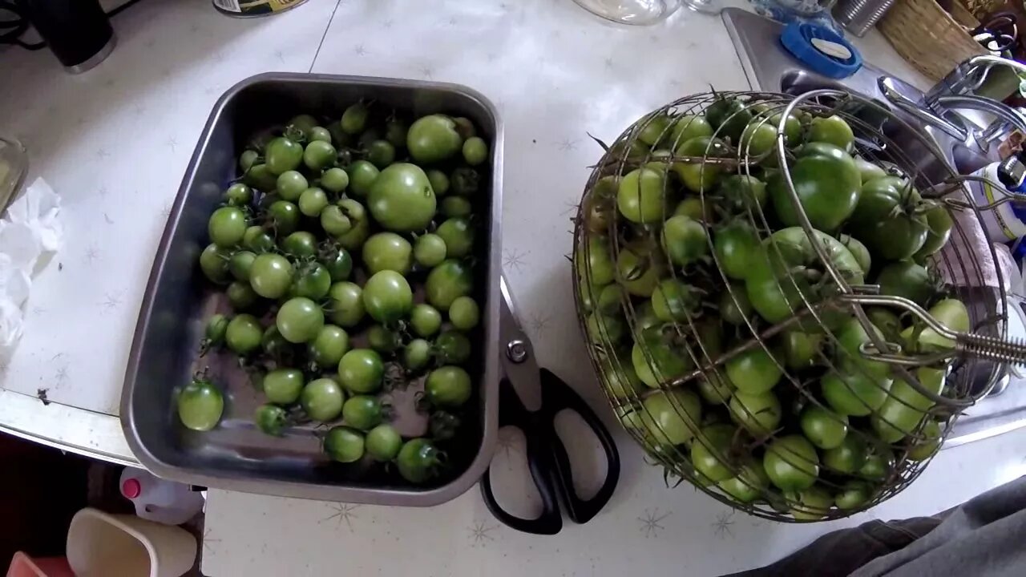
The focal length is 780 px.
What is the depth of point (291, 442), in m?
0.621
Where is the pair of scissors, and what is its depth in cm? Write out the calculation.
Position in the image: (545, 434)
Endpoints: (504, 276), (561, 526)
Span in the image = sqrt((561 - 504)^2 + (526 - 276)^2) = 256 px
Actual span: about 20.0 cm
Depth = focal length * actual span / span in the image = 780 * 20.0 / 256 = 60.9 cm
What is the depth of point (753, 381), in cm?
47.8
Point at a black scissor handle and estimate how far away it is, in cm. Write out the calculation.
Position in the image: (561, 461)
Endpoints: (549, 371), (594, 514)
Span in the image = sqrt((594 - 549)^2 + (514 - 371)^2) = 150 px
Actual span: about 11.6 cm
Depth = focal length * actual span / span in the image = 780 * 11.6 / 150 = 60.3 cm
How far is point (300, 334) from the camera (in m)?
0.597
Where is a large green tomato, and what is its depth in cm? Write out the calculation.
Position in the image: (795, 267)
Endpoints: (748, 295), (845, 247)
Span in the image = sqrt((845 - 748)^2 + (295 - 247)^2) = 108 px
Actual span: about 6.4 cm
Depth = focal length * actual span / span in the image = 780 * 6.4 / 108 = 46.2 cm
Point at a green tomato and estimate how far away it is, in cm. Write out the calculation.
Position in the image: (817, 188)
Endpoints: (776, 211), (857, 168)
Span in the image = sqrt((857 - 776)^2 + (211 - 168)^2) = 92 px
Actual span: about 5.7 cm
Depth = focal length * actual span / span in the image = 780 * 5.7 / 92 = 48.3 cm
